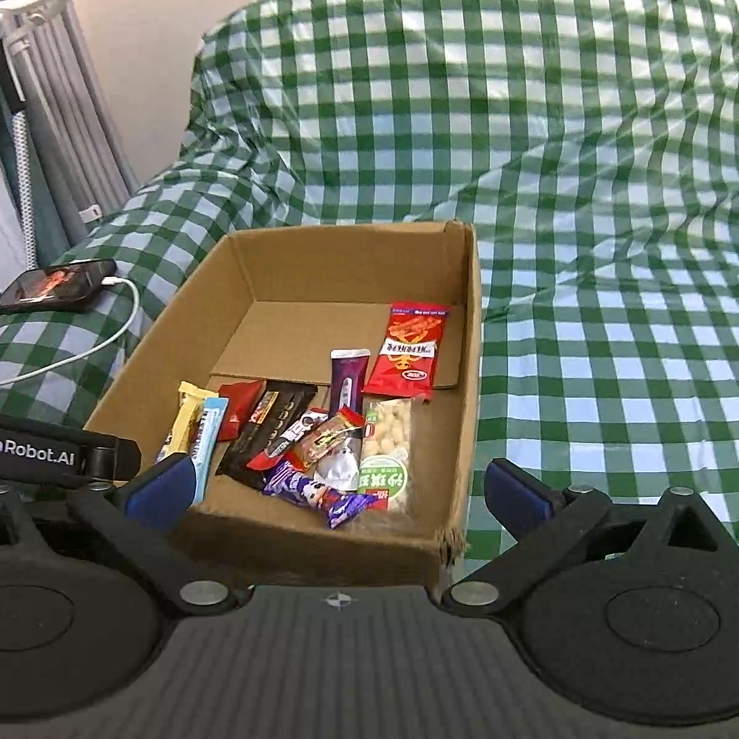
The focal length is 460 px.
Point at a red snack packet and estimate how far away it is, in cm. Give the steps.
Location: (407, 357)
Edges: (382, 345), (435, 356)
Size in the image = sqrt((435 - 382)^2 + (356 - 345)^2) = 54 px
True size: about 5.5 cm
Distance = focal length * true size / size in the image = 460 * 5.5 / 54 = 46.9 cm
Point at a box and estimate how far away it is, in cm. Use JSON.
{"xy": [268, 304], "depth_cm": 56.9}
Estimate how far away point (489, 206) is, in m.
0.615
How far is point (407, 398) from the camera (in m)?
0.382
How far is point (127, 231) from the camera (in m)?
0.525
